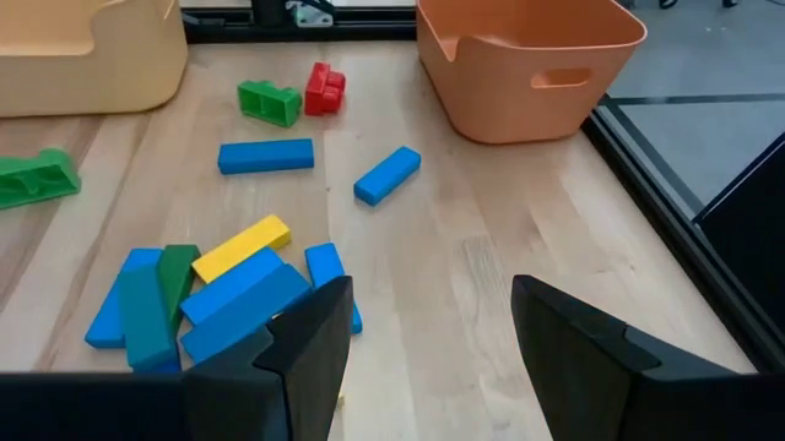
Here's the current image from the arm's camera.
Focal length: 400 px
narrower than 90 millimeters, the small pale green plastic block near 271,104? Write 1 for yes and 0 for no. 1
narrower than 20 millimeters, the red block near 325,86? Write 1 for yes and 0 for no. 0
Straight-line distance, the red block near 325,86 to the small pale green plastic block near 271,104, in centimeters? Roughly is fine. roughly 6 centimeters
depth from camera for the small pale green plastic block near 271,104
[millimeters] roughly 425 millimeters
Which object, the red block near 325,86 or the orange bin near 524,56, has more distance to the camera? the red block
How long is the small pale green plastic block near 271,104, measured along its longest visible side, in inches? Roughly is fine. roughly 3 inches
